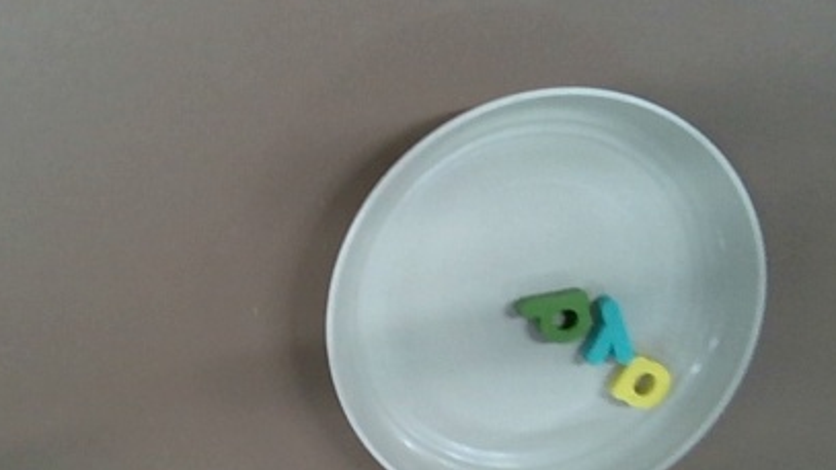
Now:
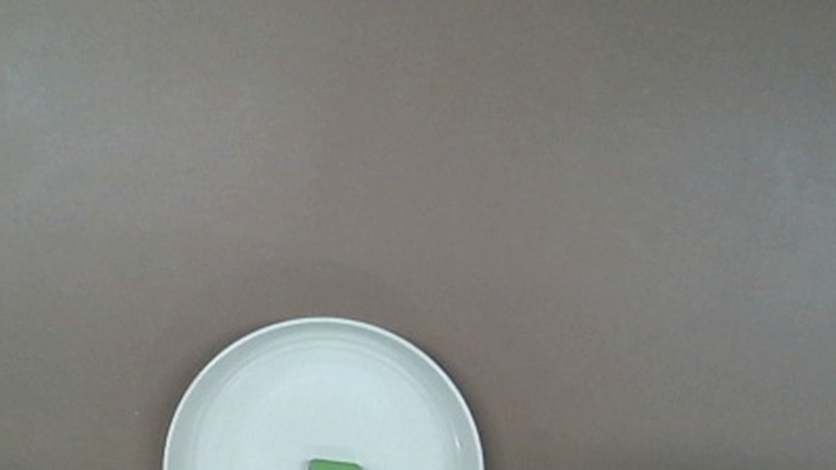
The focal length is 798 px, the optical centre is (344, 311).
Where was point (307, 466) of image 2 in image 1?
[512, 310]
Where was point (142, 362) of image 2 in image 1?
[243, 236]
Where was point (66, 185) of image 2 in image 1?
out of view
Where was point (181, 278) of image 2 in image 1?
[266, 96]
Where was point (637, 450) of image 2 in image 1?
out of view
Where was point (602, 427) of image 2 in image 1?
out of view
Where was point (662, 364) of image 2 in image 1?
out of view
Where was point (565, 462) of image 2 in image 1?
out of view
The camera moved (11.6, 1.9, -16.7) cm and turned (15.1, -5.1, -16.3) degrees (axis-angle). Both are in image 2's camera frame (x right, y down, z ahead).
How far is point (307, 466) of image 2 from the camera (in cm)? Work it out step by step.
In image 1: (512, 310)
Lens distortion: small
With the camera's turn undone = (512, 310) rotated by (-15.1, 5.1, 16.3) degrees = (558, 587)
Shift in x = 558 - 307 = 251 px
Pixels from centre = 558 - 344 = 214 px
Depth = (focal length * move right - pixels from centre * move ahead) / shift = (798 * 11.6 - 214 * (-16.7)) / 251 = (9256.8 - (-3573.8)) / 251 = 12830.6 / 251 = 51.1 cm
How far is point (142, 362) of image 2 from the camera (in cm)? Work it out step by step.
In image 1: (243, 236)
Lens distortion: small
With the camera's turn undone = (243, 236) rotated by (-15.1, 5.1, 16.3) degrees = (309, 429)
Shift in x = 309 - 142 = 167 px
Pixels from centre = 309 - 344 = -35 px
Depth = (focal length * move right - pixels from centre * move ahead) / shift = (798 * 11.6 - (-35) * (-16.7)) / 167 = (9256.8 - 584.5) / 167 = 8672.3 / 167 = 51.9 cm
